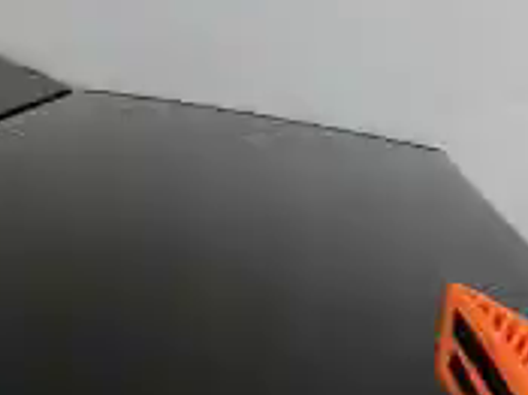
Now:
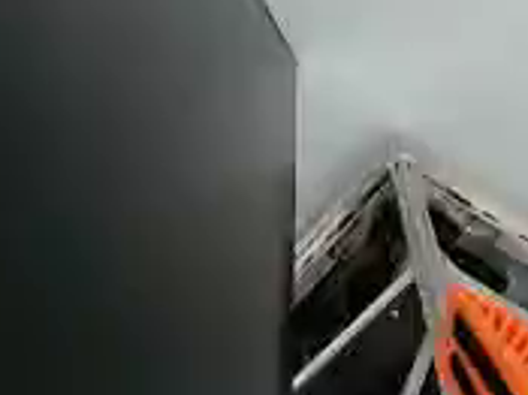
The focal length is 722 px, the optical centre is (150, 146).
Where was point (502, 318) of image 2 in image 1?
on the gripper
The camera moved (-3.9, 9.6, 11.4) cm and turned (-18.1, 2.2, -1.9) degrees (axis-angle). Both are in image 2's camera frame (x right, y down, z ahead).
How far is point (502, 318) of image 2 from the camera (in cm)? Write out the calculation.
Same point in image 1: it moves with the camera, so can't triangulate
Estimated depth ~ 15.6 cm
